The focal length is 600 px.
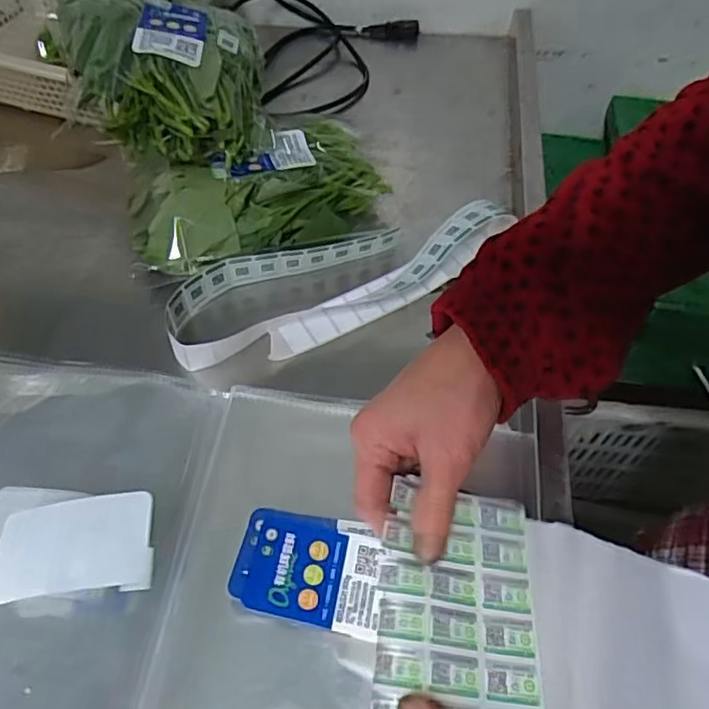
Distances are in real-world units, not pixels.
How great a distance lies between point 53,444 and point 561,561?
1.161ft

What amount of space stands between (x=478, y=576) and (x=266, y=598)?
14.0cm

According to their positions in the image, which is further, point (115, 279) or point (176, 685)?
point (115, 279)

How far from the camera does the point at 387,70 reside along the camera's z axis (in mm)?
741

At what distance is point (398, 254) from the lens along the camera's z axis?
58.4 cm

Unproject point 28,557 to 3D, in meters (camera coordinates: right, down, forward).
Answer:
(-0.200, 0.124, 0.363)

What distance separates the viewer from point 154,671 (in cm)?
36.6

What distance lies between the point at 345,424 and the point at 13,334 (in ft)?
1.214

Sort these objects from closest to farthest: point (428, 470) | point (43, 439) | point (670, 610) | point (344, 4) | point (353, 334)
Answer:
point (428, 470) → point (670, 610) → point (43, 439) → point (353, 334) → point (344, 4)

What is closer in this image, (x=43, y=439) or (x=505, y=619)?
(x=505, y=619)

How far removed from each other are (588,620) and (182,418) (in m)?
0.296

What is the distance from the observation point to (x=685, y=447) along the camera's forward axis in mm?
766

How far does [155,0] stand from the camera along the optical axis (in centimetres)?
55.0

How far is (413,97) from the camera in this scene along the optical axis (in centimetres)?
71.9

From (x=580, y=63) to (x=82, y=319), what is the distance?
0.722m

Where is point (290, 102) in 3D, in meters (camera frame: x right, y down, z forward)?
(-0.076, -0.295, 0.694)

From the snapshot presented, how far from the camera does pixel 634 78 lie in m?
0.835

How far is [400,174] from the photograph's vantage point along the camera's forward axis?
63.4cm

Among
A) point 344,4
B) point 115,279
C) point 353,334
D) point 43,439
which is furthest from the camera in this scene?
point 344,4

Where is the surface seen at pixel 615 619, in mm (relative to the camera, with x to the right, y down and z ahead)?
(139, 142, 336)

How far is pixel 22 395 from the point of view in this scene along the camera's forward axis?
18.44 inches

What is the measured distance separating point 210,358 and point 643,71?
723 millimetres

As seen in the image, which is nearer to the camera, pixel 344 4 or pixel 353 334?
pixel 353 334
